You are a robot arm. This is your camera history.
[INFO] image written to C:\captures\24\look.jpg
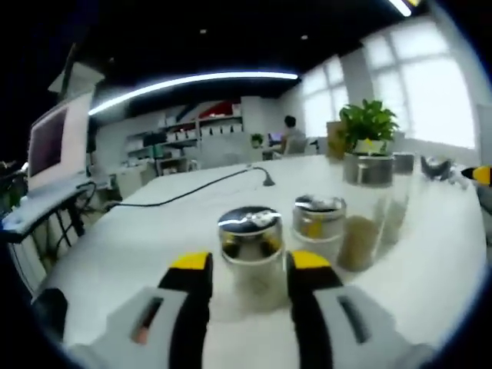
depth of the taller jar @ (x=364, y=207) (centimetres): 11.6
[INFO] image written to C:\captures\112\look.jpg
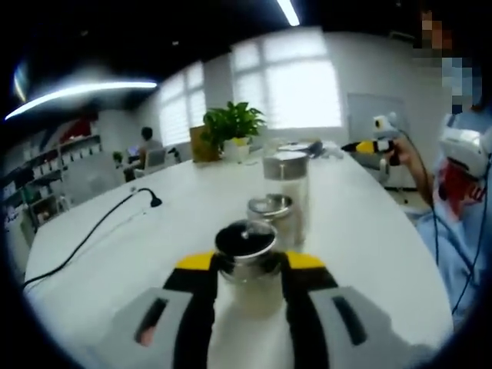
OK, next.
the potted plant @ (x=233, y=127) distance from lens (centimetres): 89.9
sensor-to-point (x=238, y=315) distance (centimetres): 11.4
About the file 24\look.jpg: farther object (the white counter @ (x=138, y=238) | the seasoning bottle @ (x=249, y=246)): white counter
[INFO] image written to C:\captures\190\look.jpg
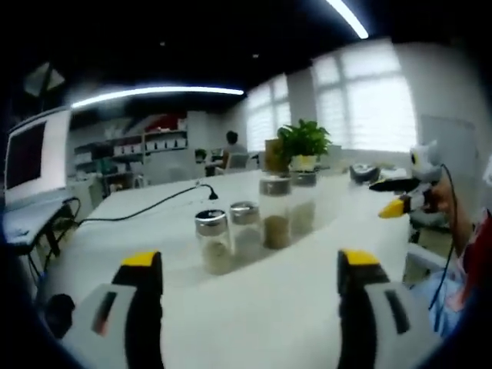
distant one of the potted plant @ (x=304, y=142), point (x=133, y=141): point (x=133, y=141)
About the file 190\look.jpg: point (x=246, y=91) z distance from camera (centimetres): 403.3
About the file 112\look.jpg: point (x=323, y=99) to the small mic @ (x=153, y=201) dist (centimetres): 241.6
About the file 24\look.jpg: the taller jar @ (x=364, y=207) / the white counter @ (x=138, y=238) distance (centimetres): 34.1
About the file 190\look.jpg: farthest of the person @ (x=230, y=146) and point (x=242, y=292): person @ (x=230, y=146)
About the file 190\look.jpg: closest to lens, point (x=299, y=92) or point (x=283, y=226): point (x=283, y=226)
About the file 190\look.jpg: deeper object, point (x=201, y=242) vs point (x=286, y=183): point (x=286, y=183)
